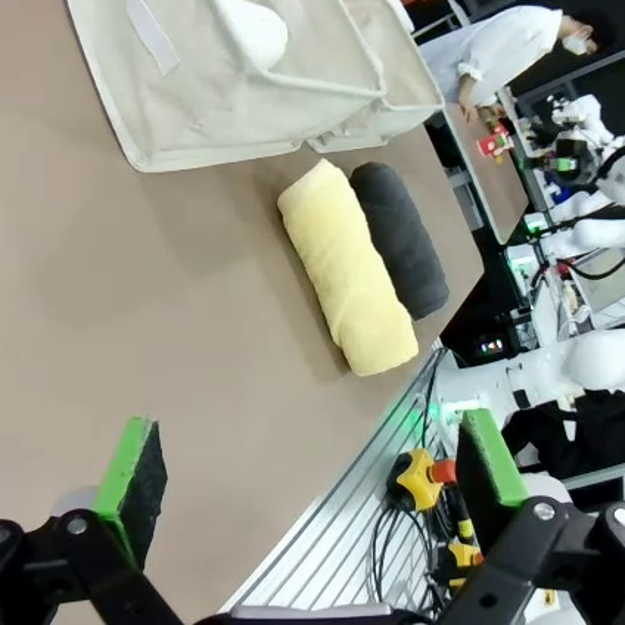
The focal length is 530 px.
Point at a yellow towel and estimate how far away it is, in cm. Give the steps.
Location: (325, 220)
Edges: (303, 177), (389, 368)
Apparent size = sqrt((389 - 303)^2 + (368 - 177)^2) = 209 px
Real size: about 21.0 cm
Distance from the camera = focal length * real size / apparent size = 530 * 21.0 / 209 = 53.3 cm
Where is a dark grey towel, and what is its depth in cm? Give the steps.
Location: (397, 227)
Edges: (367, 164), (434, 310)
Apparent size = sqrt((434 - 367)^2 + (310 - 164)^2) = 161 px
Real size: about 20.7 cm
Distance from the camera = focal length * real size / apparent size = 530 * 20.7 / 161 = 68.1 cm
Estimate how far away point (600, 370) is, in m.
0.844
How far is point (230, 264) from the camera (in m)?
0.472
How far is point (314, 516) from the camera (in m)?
0.661
